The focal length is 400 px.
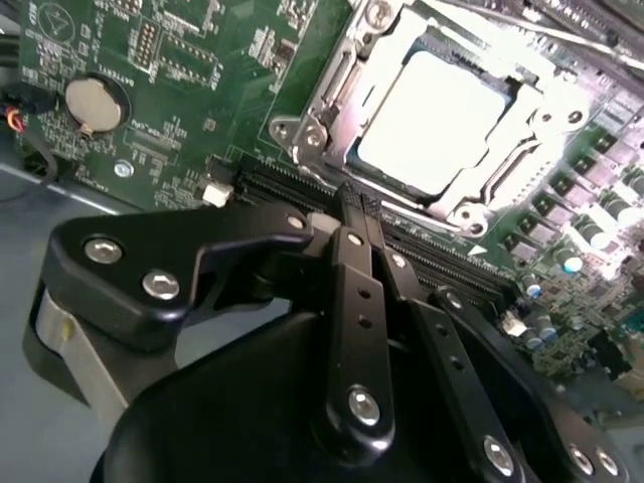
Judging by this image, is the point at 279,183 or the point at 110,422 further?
the point at 279,183

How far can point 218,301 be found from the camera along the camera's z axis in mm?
101

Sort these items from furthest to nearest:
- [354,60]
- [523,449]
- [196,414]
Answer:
[354,60] > [523,449] > [196,414]

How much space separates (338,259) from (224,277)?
0.029 meters

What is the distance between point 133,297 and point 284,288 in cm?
4.8

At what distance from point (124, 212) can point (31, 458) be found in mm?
203

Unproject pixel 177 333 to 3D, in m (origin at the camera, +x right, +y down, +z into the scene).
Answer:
(-0.026, 0.017, 0.074)

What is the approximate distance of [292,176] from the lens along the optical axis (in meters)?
0.163

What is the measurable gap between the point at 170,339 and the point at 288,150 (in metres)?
0.100

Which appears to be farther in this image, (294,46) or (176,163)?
(176,163)

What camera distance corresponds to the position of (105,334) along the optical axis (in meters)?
0.070

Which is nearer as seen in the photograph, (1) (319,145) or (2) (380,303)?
(2) (380,303)

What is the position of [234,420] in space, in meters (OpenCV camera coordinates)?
(-0.013, 0.027, 0.059)

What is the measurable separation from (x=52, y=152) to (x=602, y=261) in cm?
24.5

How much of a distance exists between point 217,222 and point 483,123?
0.332ft

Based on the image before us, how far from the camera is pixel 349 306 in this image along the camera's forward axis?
0.280 feet

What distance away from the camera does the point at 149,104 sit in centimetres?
15.0

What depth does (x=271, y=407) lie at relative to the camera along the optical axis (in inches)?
2.52

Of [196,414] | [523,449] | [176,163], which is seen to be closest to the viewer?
[196,414]

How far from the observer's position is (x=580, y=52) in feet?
0.433

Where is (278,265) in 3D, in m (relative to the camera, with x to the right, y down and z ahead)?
(-0.011, 0.007, 0.106)

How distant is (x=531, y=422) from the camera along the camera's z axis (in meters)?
0.086

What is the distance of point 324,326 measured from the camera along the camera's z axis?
8.2 centimetres
